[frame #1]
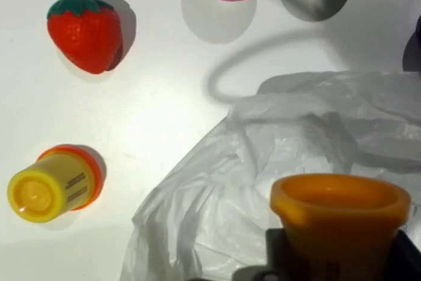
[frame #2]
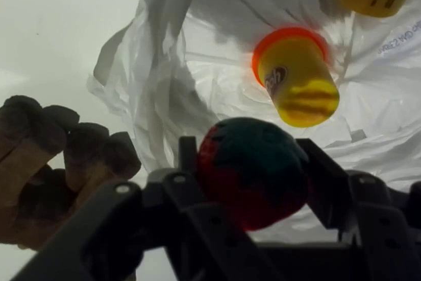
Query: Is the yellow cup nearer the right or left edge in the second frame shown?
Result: right
